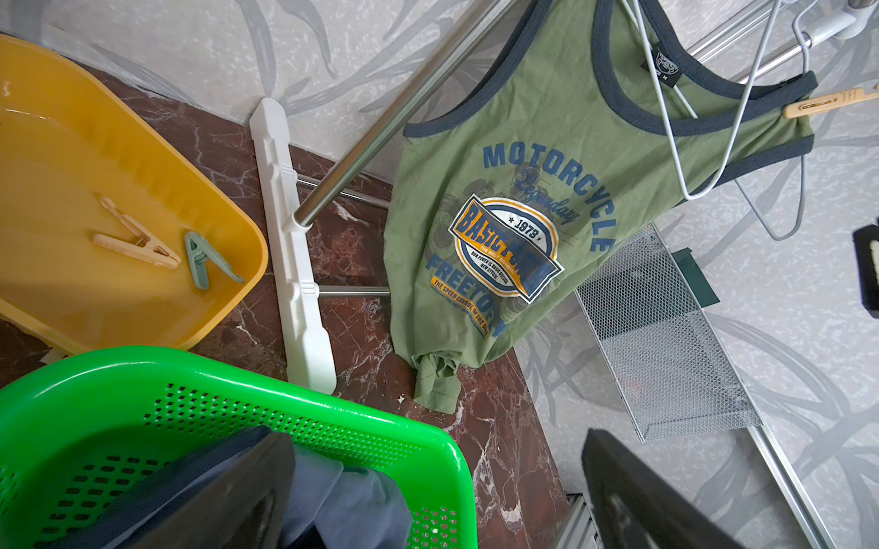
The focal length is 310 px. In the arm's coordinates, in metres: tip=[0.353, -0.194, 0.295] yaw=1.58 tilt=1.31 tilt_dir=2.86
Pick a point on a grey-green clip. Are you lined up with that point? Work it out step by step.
Grey-green clip: pixel (199, 250)
Going straight down, the gripper lands at: (177, 512)
Error right in the image ≈ -0.078 m, ignoring height (the point only appears right of the landing spot because of the viewpoint)
Error up in the image ≈ 0.196 m
Image right, in the arm's axes = (cos(yaw), sin(yaw)) = (cos(1.58), sin(1.58)) = (-0.009, 1.000)
Image up, in the arm's axes = (-sin(yaw), cos(yaw)) = (-1.000, -0.009)
Move = error right × image right + error up × image up = -0.078 × (-0.009, 1.000) + 0.196 × (-1.000, -0.009) = (-0.195, -0.080) m
Target = tip + move = (0.353, -0.194) + (-0.195, -0.080) = (0.158, -0.274) m
Length of the move = √((-0.195)² + (-0.080)²) = 0.211 m
Lined up (within 0.02 m)? 0.211 ≥ 0.02, so no
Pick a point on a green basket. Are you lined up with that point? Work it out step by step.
Green basket: pixel (114, 410)
Going straight down, the gripper lands at: (177, 512)
Error right in the image ≈ -0.070 m
Error up in the image ≈ 0.046 m
Image right, in the arm's axes = (cos(yaw), sin(yaw)) = (cos(1.58), sin(1.58)) = (-0.009, 1.000)
Image up, in the arm's axes = (-sin(yaw), cos(yaw)) = (-1.000, -0.009)
Move = error right × image right + error up × image up = -0.070 × (-0.009, 1.000) + 0.046 × (-1.000, -0.009) = (-0.045, -0.070) m
Target = tip + move = (0.353, -0.194) + (-0.045, -0.070) = (0.308, -0.264) m
Length of the move = √((-0.045)² + (-0.070)²) = 0.083 m
Lined up (within 0.02 m)? 0.083 ≥ 0.02, so no
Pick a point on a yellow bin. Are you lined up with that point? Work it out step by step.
Yellow bin: pixel (80, 151)
Going straight down, the gripper lands at: (177, 512)
Error right in the image ≈ -0.193 m
Error up in the image ≈ 0.240 m
Image right, in the arm's axes = (cos(yaw), sin(yaw)) = (cos(1.58), sin(1.58)) = (-0.009, 1.000)
Image up, in the arm's axes = (-sin(yaw), cos(yaw)) = (-1.000, -0.009)
Move = error right × image right + error up × image up = -0.193 × (-0.009, 1.000) + 0.240 × (-1.000, -0.009) = (-0.238, -0.195) m
Target = tip + move = (0.353, -0.194) + (-0.238, -0.195) = (0.115, -0.389) m
Length of the move = √((-0.238)² + (-0.195)²) = 0.308 m
Lined up (within 0.02 m)? 0.308 ≥ 0.02, so no
